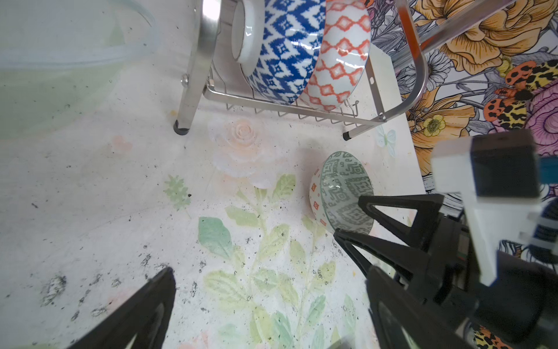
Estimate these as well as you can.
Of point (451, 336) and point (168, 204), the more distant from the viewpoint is point (168, 204).
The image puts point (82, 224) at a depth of 16.2 cm.
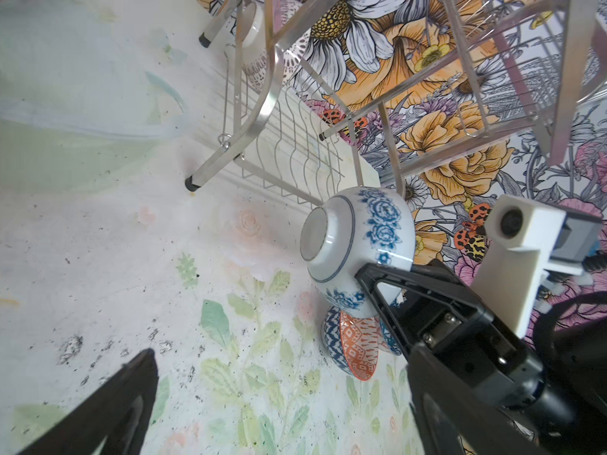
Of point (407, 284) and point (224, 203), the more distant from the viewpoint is point (224, 203).
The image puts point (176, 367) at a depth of 23.1 cm.
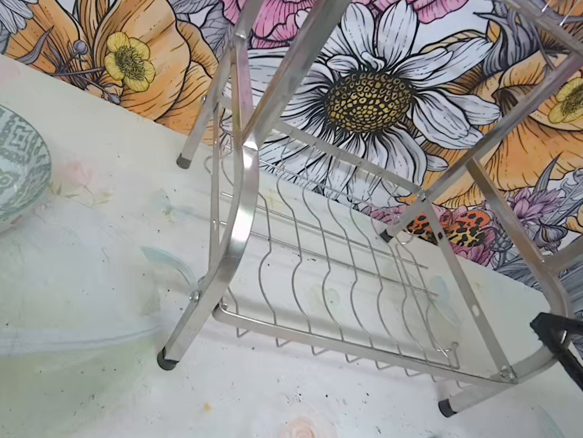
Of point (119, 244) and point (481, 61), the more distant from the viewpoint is point (481, 61).
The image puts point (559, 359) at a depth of 35.8 cm.
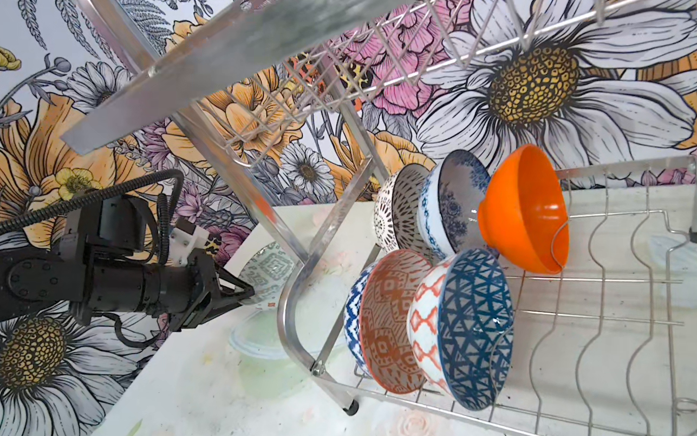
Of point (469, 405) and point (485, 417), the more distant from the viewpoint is point (485, 417).
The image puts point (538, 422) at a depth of 26.7 cm.
